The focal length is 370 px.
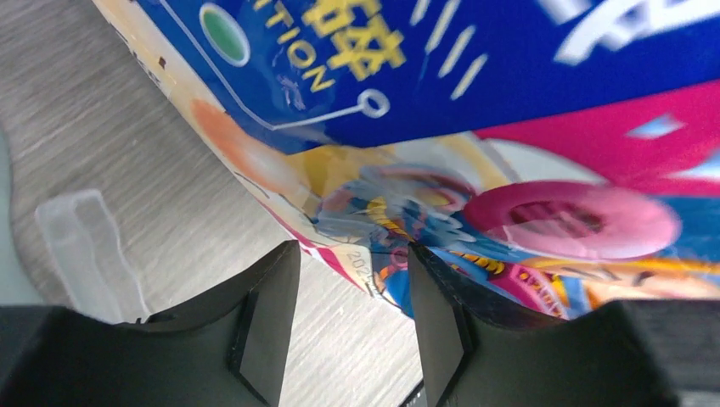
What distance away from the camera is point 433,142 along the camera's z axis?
8.0 centimetres

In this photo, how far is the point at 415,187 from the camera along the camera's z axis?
0.318 feet

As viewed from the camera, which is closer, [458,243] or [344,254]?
[458,243]

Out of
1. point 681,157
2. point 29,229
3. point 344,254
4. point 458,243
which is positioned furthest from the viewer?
point 29,229

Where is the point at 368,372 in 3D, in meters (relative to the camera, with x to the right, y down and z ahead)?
(0.007, 0.145, 0.316)

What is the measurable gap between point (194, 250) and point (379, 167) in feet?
0.56

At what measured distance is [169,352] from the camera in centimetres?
4.8

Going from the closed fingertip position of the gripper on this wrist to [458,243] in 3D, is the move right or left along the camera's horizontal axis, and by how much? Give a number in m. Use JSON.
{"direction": "right", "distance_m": 0.035}

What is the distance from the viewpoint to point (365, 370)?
314 mm

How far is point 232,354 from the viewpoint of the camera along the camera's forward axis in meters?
0.07

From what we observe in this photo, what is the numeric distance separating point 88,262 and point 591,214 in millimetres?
228

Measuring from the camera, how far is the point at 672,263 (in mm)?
84

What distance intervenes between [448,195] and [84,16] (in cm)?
19.8

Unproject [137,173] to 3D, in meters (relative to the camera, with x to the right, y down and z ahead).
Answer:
(-0.122, -0.017, 0.200)

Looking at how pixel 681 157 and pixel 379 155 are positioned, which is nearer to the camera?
pixel 681 157

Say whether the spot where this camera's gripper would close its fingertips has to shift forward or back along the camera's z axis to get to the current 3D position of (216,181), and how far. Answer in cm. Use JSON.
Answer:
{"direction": "forward", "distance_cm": 7.3}

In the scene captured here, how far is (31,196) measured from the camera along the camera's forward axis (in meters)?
0.18

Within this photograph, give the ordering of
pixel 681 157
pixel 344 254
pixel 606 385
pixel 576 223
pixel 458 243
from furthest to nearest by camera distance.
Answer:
1. pixel 344 254
2. pixel 458 243
3. pixel 576 223
4. pixel 681 157
5. pixel 606 385

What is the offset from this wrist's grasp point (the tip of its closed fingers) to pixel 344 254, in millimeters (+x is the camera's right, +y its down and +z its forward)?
(-3, 2, 1)

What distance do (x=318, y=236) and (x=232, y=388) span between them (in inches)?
3.10

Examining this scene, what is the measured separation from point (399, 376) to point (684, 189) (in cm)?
31.6

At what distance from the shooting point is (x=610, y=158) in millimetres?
66

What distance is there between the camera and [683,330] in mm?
33

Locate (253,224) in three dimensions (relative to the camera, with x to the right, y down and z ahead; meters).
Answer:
(-0.069, 0.013, 0.240)

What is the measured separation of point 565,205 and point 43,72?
0.738 feet

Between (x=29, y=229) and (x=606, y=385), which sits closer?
(x=606, y=385)

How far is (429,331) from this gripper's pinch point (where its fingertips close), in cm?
5.2
